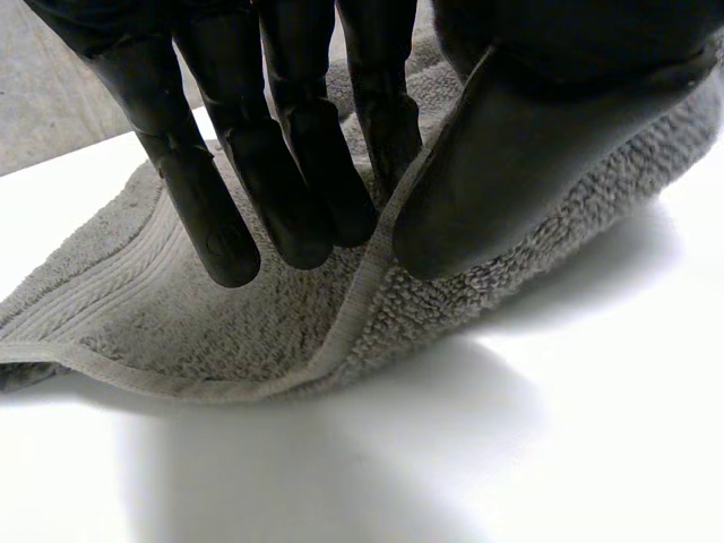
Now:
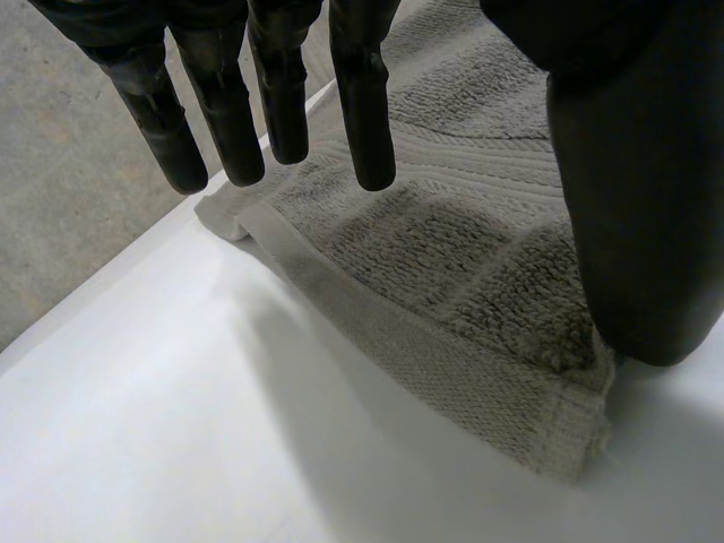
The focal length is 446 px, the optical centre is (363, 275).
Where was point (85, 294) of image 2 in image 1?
out of view
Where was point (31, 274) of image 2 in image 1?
out of view
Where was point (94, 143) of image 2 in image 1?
out of view
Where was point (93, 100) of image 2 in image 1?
out of view
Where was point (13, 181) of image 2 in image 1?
out of view
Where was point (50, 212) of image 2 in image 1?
out of view
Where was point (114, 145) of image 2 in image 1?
out of view
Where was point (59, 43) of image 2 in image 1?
out of view
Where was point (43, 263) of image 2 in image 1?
out of view
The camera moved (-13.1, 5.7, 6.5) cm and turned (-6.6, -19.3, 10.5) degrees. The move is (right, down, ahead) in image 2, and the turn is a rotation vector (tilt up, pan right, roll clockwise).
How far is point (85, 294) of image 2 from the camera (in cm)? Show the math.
Same point in image 1: out of view, so can't triangulate
Estimated depth ≈ 51.9 cm
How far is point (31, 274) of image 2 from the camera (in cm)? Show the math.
Same point in image 1: out of view, so can't triangulate
Estimated depth ≈ 52.9 cm
